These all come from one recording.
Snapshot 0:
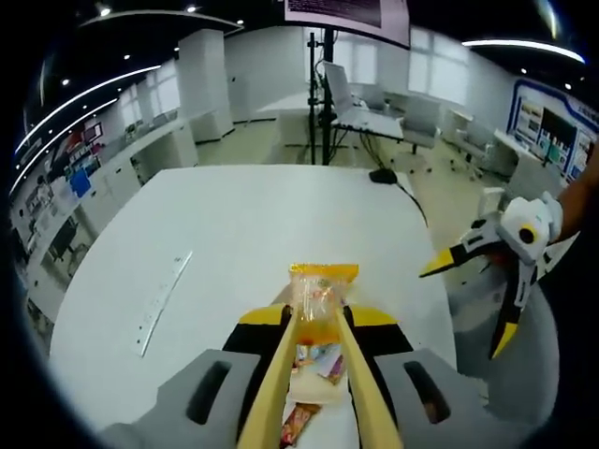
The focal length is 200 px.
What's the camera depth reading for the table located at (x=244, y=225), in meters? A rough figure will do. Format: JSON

{"answer_m": 0.5}

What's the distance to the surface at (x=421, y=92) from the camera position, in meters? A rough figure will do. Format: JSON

{"answer_m": 3.1}

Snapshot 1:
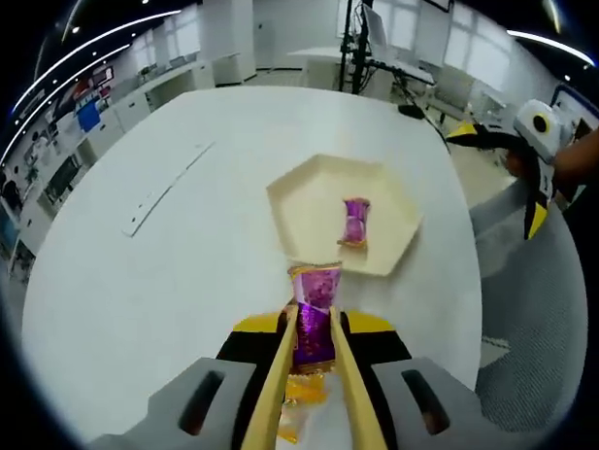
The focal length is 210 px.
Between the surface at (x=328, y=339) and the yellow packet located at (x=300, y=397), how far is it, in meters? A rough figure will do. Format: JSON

{"answer_m": 0.1}

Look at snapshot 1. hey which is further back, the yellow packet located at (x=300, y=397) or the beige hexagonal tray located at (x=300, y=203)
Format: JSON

{"answer": "beige hexagonal tray"}

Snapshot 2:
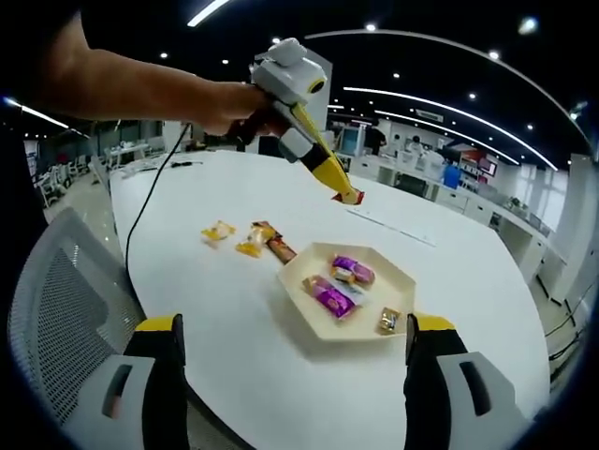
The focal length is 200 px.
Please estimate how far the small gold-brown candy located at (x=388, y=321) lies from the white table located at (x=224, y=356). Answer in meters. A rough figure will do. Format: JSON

{"answer_m": 0.2}

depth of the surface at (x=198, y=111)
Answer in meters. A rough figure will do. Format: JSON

{"answer_m": 0.2}

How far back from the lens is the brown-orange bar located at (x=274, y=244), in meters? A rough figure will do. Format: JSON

{"answer_m": 0.4}

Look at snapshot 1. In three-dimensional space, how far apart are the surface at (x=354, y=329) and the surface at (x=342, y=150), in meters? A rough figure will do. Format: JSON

{"answer_m": 0.4}

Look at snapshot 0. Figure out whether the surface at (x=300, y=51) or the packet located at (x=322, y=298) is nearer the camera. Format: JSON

{"answer": "packet located at (x=322, y=298)"}

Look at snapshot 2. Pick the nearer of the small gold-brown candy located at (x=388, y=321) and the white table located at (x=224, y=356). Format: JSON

{"answer": "white table"}

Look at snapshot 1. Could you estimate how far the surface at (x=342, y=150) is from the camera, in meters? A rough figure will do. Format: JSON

{"answer_m": 0.4}

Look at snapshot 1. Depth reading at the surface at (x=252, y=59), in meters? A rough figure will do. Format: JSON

{"answer_m": 3.1}

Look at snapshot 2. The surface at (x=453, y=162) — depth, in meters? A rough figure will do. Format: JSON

{"answer_m": 3.9}

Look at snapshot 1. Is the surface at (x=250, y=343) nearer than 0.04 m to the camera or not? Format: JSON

{"answer": false}

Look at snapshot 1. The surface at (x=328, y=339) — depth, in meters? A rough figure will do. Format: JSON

{"answer_m": 0.1}

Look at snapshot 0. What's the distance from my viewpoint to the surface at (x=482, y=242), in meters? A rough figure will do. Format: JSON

{"answer_m": 0.2}

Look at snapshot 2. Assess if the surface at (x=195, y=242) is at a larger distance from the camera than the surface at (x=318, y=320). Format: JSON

{"answer": true}

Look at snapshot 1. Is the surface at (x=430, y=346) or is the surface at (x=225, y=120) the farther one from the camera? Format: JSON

{"answer": "surface at (x=225, y=120)"}

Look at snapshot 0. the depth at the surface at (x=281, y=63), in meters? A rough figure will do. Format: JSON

{"answer_m": 3.1}

